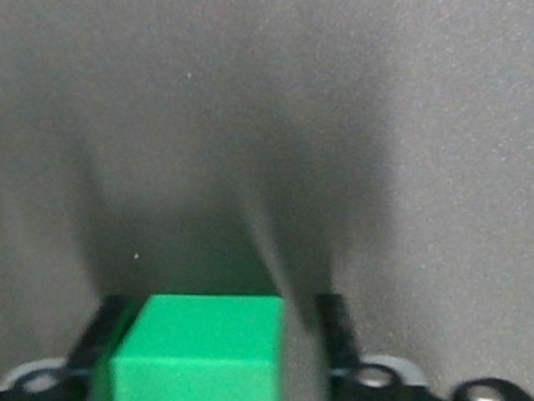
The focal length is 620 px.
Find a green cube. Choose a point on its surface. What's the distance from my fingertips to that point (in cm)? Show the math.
Where the fingertips would meet: at (225, 355), depth ≈ 16.4 cm
Green cube: at (198, 363), depth ≈ 12.7 cm
Ahead = object depth - fingertip depth = 12.7 - 16.4 = -3.7 cm
Right of the fingertips ≈ -0.3 cm
Down from the fingertips ≈ -1.3 cm
Distance = √(ahead² + right² + down²) = √((-3.7)² + (-0.3)² + (-1.3)²) = 3.9 cm
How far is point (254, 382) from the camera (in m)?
0.13
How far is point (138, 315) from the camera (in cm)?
16.2
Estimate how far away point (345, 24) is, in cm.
15.1
